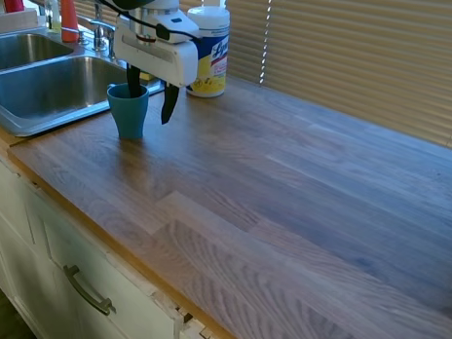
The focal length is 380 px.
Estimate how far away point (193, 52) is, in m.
0.650
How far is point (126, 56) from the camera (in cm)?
75.0
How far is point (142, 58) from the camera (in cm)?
71.7
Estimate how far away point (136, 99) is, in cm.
79.5
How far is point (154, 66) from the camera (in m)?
0.701
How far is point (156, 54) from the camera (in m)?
0.689
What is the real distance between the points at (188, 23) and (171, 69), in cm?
8.1
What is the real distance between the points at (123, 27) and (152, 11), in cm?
11.2
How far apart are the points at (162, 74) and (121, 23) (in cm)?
13.4
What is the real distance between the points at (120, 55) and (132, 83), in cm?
6.0
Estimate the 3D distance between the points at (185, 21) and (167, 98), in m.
0.143
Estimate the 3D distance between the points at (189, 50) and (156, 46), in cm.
6.8
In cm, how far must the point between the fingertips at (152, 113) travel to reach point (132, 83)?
7.2
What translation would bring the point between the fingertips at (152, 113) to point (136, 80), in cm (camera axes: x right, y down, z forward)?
-3.0, -6.5, -1.5
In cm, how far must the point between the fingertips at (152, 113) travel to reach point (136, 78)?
7.7
